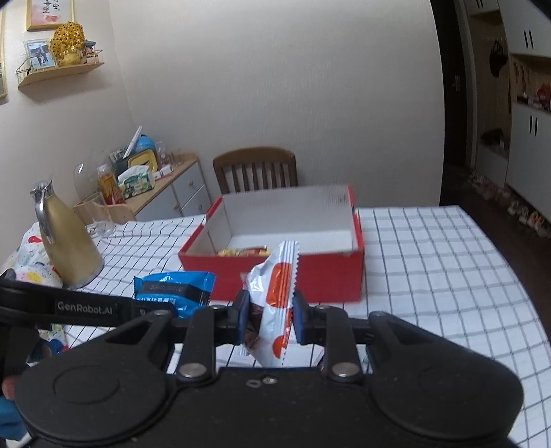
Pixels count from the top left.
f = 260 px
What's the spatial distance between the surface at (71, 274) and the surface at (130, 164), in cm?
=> Somewhere around 64.9 centimetres.
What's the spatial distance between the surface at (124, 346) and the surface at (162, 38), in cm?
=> Somewhere around 143.1 centimetres.
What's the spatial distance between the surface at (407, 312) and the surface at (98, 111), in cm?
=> Somewhere around 139.7 centimetres.
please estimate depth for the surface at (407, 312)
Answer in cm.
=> 33.8 centimetres.
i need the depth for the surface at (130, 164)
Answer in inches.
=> Around 39.5 inches.
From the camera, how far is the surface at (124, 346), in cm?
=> About 5.9 centimetres.
